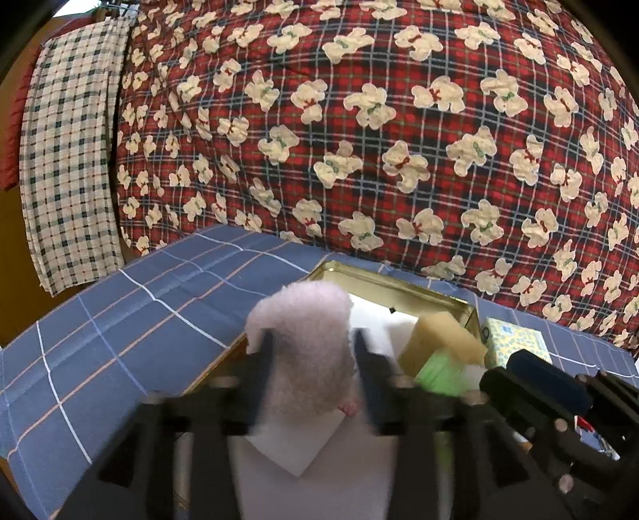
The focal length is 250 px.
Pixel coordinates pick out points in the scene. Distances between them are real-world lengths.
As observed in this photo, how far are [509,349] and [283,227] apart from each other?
42.5 cm

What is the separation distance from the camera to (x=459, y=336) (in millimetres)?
177

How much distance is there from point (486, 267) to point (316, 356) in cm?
35.9

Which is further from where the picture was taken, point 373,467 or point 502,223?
point 502,223

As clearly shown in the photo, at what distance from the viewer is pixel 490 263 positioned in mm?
323

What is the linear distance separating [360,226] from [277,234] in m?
0.182

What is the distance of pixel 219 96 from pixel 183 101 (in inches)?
4.51

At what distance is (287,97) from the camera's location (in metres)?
0.318

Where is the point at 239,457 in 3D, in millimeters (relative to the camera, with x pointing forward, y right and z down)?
(125, -49, 124)

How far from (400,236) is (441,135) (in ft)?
0.561

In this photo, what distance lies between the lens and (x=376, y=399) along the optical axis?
0.074 meters

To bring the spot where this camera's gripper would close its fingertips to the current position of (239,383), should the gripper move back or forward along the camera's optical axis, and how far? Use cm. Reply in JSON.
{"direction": "back", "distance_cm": 5.2}

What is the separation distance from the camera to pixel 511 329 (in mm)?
197

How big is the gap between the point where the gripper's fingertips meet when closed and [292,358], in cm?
1.7

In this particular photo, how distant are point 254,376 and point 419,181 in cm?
33.5

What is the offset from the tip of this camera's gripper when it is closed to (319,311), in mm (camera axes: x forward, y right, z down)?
(-11, 4, -16)

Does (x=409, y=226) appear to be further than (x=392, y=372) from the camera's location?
Yes

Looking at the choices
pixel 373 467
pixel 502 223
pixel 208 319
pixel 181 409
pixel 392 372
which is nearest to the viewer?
pixel 181 409

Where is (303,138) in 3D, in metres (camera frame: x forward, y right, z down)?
(0.346, -0.014, -0.214)

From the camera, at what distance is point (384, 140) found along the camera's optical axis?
0.979 feet

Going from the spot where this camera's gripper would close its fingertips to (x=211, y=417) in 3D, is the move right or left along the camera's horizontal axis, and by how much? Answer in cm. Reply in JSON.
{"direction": "left", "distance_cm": 3.0}

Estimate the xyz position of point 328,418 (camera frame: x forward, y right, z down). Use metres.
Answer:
(0.149, 0.011, 0.101)

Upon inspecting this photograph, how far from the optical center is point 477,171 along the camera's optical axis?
0.264m

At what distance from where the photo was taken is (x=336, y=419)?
15.1 centimetres

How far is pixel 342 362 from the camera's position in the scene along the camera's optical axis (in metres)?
0.123

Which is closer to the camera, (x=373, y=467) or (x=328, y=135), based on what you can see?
(x=373, y=467)

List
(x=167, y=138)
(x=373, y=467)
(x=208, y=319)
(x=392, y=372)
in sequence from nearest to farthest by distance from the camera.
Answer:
(x=392, y=372) → (x=373, y=467) → (x=208, y=319) → (x=167, y=138)
